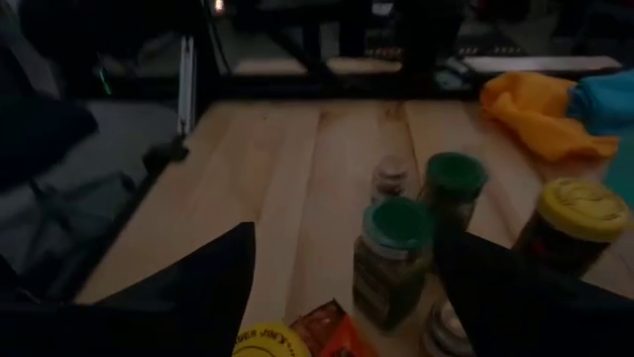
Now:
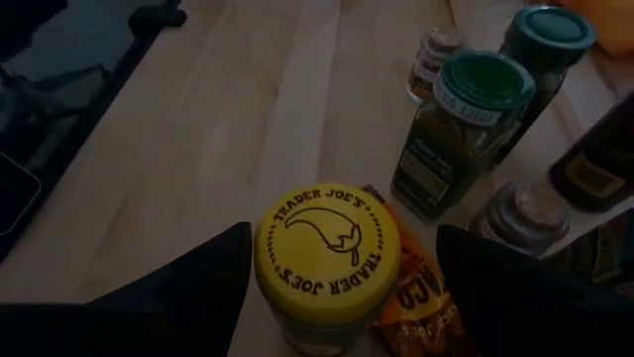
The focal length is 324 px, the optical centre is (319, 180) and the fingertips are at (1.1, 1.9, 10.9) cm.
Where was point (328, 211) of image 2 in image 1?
[259, 349]
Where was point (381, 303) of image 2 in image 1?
out of view
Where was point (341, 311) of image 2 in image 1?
out of view
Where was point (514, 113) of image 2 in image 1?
[421, 248]
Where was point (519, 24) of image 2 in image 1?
[430, 170]
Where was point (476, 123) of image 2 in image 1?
[392, 258]
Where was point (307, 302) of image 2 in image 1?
out of view
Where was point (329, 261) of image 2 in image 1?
out of view
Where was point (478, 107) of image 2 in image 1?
[390, 247]
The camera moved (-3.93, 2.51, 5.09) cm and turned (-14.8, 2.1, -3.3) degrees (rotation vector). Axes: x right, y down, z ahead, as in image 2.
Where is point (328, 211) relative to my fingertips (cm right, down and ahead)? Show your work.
Same point in image 1: (259, 349)
Lens distortion: small
Without the rotation = (259, 349) rotated by (14.8, -2.1, 3.3) degrees = (246, 251)
Disparity in x = 246 - 328 = -82 px
Pixels from centre = 246 - 319 = -73 px
Depth = (focal length · move right - pixels from centre · move ahead) / disparity = (324 · (-3.93) - (-73) · 5.09) / (-82) = (-1273.32 - (-371.57)) / (-82) = -901.75 / (-82) = 11.0 cm
Right of the camera = (x - centre x) · depth / focal length = (328 - 319) · 11.0 / 324 = 0.3 cm
Down from the camera = (y - centre y) · depth / focal length = (211 - 180) · 11.0 / 324 = 1.1 cm
From the fingertips = (right, down, depth) - fingertips = (0.3, 1.1, 11.0) - (1.1, 1.9, 10.9) = (-0.8, -0.8, 0.1) cm
Would closing now pinch that exact spot? yes
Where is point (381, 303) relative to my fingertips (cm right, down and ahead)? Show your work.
Same point in image 1: out of view, so can't triangulate
Estimated depth ≈ 9.9 cm
Right of the camera = (x - centre x) · depth / focal length = (381 - 319) · 9.9 / 324 = 1.9 cm
Down from the camera = (y - centre y) · depth / focal length = (303 - 180) · 9.9 / 324 = 3.8 cm
From the fingertips = (right, down, depth) - fingertips = (1.9, 3.8, 9.9) - (1.1, 1.9, 10.9) = (0.8, 1.9, -1.0) cm
Would closing now pinch that exact spot? maybe
